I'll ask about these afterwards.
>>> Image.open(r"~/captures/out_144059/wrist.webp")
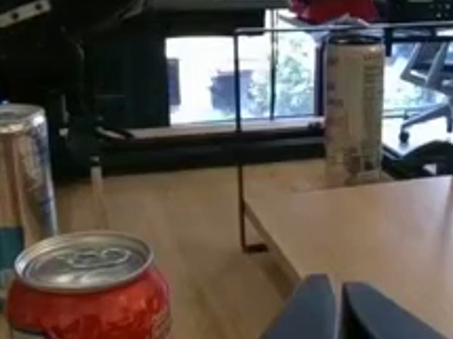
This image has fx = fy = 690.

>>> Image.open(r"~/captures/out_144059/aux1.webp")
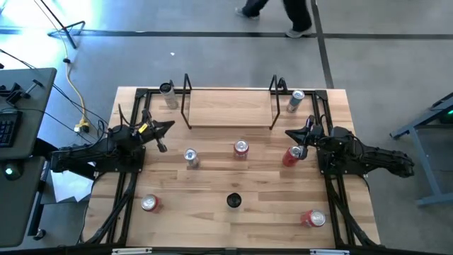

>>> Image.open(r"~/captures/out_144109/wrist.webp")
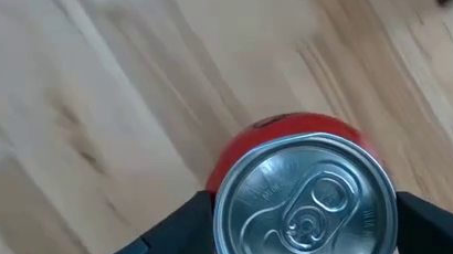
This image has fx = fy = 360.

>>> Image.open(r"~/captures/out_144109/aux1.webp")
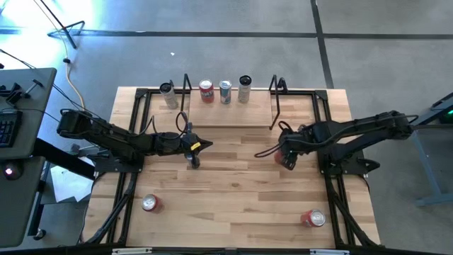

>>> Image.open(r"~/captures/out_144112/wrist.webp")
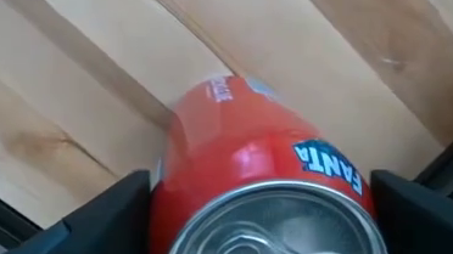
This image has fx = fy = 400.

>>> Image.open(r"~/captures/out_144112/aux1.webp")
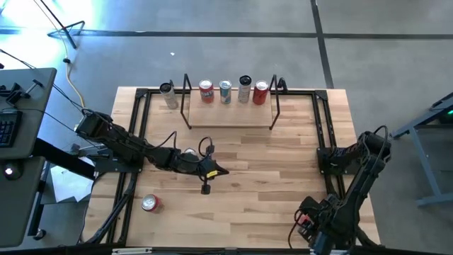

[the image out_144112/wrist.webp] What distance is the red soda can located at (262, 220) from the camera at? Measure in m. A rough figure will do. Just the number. 0.08
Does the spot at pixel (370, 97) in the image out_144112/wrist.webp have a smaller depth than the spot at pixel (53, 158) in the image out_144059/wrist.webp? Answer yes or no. Yes.
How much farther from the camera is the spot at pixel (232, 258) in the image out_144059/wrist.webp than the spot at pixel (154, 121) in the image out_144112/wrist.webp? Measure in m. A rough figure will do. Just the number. 0.37
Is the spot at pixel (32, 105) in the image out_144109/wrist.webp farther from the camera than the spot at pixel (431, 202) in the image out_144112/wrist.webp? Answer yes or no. Yes.
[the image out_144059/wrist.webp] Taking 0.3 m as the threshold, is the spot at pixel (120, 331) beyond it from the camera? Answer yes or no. No.
